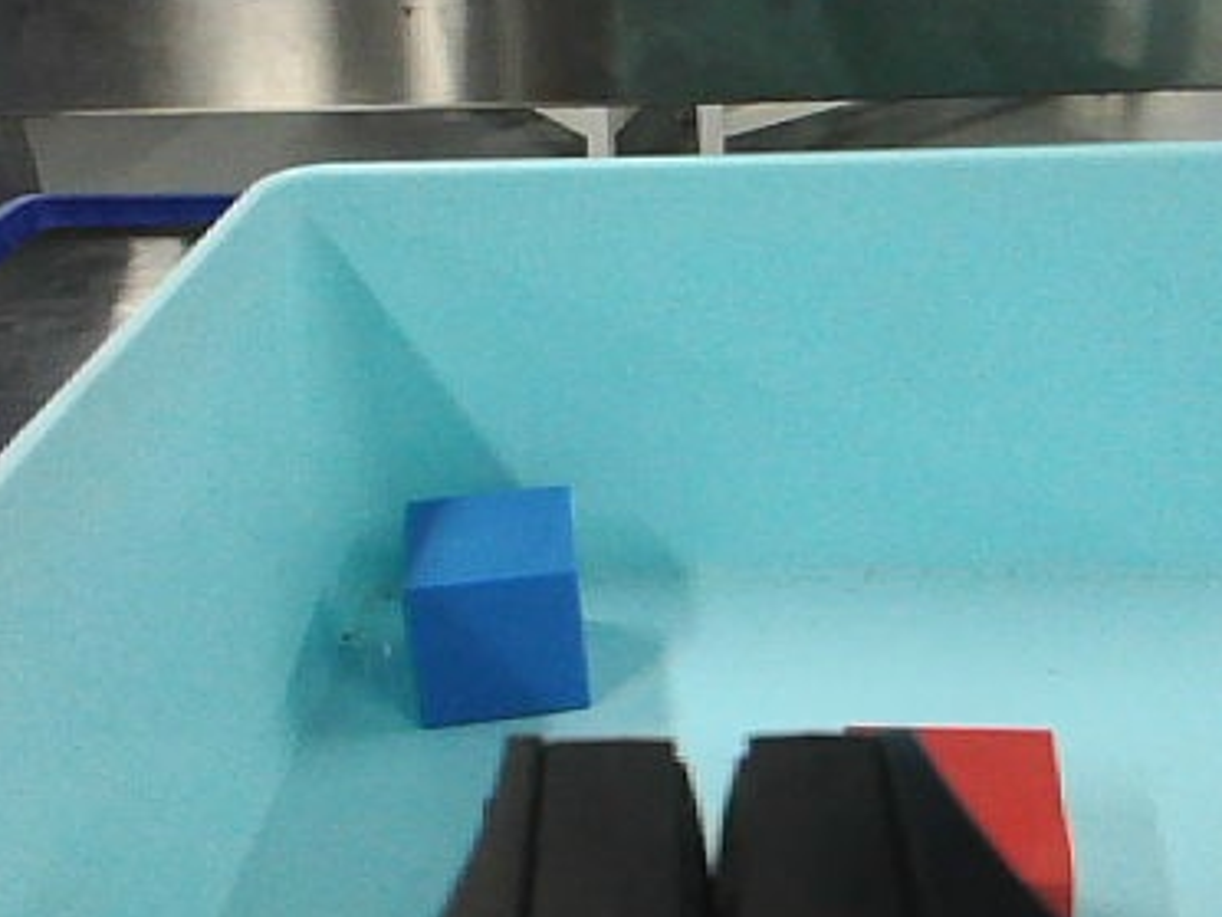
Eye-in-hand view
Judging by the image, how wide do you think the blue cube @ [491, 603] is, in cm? 3.4cm.
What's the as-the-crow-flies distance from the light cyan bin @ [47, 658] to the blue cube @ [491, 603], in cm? 9.5cm.
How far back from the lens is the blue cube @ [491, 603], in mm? 317mm.
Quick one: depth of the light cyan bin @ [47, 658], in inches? 9.4in.
